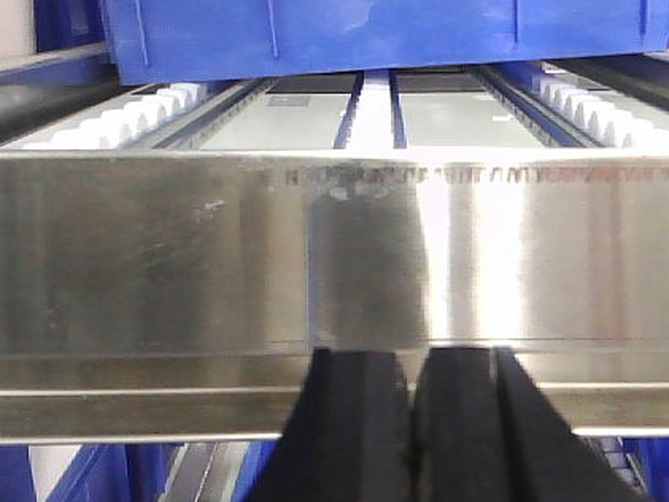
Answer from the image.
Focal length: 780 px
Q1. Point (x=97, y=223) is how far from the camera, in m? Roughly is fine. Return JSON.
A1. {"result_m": 0.25}

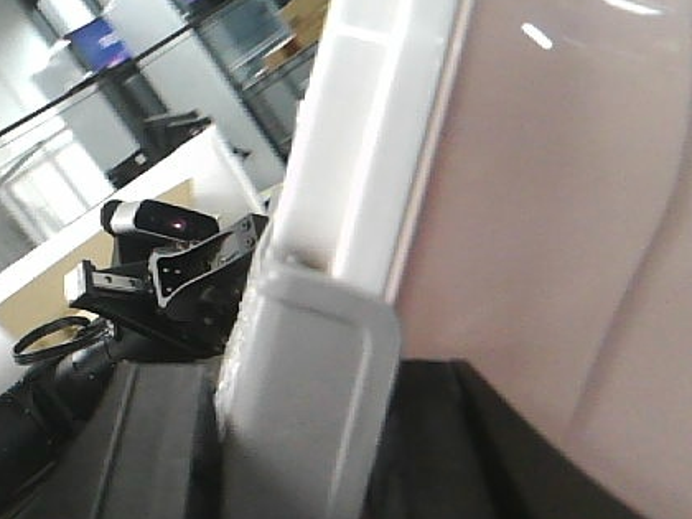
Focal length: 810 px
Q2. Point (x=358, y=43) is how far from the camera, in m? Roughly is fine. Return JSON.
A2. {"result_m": 0.10}

